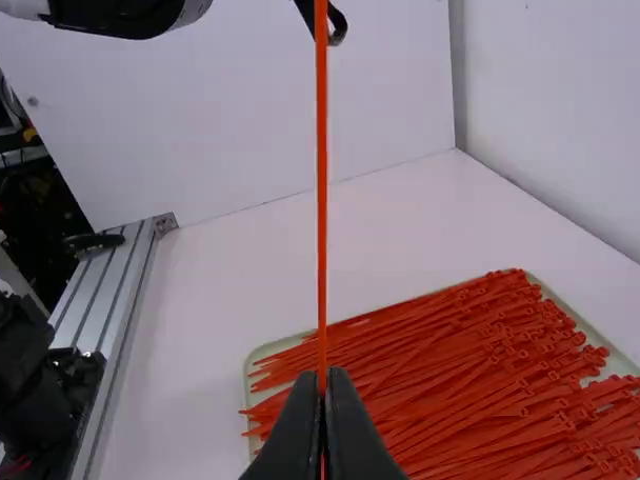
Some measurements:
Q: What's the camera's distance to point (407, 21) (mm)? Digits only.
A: 744
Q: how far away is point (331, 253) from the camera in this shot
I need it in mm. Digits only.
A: 652
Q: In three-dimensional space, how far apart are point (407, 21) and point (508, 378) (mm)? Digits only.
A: 636
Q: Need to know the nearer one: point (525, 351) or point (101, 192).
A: point (525, 351)
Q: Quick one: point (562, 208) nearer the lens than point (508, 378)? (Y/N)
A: N
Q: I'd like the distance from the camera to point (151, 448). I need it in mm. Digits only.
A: 424
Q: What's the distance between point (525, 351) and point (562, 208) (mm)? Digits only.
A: 337
